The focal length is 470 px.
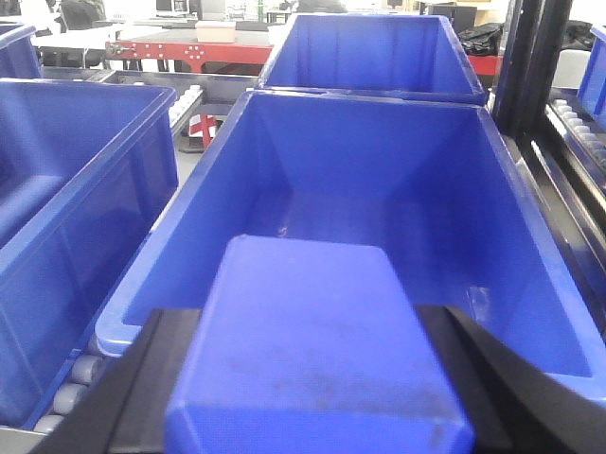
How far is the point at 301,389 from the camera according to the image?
0.063 m

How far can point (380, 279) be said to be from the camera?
93 millimetres

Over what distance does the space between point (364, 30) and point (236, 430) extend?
3.625ft

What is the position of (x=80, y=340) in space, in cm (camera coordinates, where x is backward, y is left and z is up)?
(-53.4, 25.1, -14.7)

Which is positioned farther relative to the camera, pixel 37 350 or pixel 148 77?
pixel 148 77

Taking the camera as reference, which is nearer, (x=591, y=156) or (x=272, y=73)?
(x=272, y=73)

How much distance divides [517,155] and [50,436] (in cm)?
101.2

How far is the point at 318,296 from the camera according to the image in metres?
0.086

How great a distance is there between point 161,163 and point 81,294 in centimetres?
24.8

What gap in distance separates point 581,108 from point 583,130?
0.138 meters

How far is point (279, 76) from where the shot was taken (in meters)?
0.871

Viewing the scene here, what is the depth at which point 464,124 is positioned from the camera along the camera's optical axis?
2.249ft

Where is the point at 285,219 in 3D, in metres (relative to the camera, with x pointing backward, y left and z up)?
(-0.724, 0.027, -0.013)

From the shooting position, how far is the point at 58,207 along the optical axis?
0.458 meters

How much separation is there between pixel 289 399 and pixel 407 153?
2.270ft

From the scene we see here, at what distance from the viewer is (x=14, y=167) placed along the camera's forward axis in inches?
32.23

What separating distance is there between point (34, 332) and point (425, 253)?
1.577 feet

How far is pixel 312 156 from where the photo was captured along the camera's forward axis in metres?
0.747

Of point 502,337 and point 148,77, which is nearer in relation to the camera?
point 502,337

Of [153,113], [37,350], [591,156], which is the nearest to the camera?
[37,350]

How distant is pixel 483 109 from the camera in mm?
672

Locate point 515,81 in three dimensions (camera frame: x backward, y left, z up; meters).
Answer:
(-0.974, -0.437, 0.268)

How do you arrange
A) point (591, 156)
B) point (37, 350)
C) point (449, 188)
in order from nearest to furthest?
point (37, 350)
point (449, 188)
point (591, 156)
